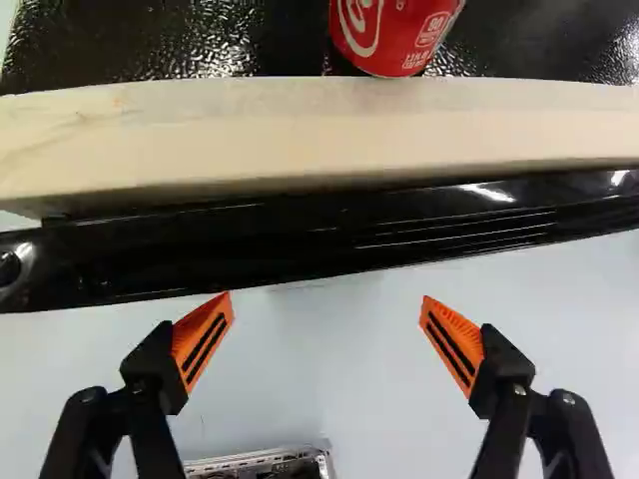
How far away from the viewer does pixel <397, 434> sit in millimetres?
834mm

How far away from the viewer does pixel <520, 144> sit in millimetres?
139mm

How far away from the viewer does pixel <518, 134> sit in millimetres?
140mm

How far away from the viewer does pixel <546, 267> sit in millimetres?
1049mm

